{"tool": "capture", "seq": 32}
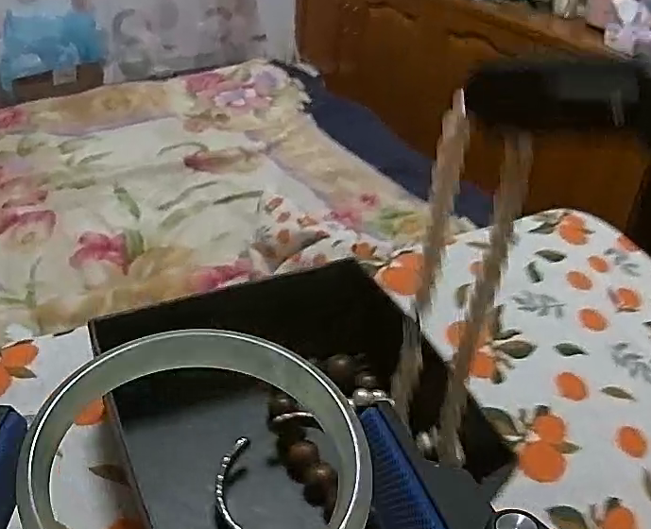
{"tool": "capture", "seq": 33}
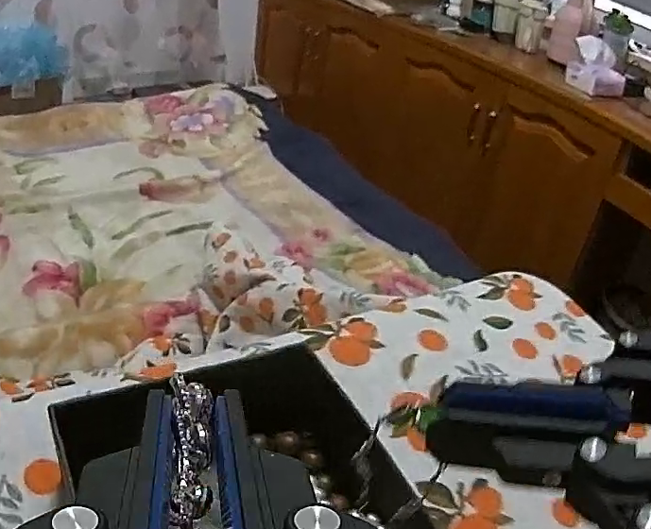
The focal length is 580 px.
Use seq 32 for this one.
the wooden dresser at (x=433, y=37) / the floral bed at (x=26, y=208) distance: 1280 millimeters
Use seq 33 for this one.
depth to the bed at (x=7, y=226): 879 millimeters
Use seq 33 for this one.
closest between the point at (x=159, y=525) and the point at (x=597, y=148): the point at (x=159, y=525)
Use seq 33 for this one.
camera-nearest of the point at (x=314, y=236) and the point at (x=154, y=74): the point at (x=314, y=236)
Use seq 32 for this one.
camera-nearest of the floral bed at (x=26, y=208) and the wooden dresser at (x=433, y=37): the floral bed
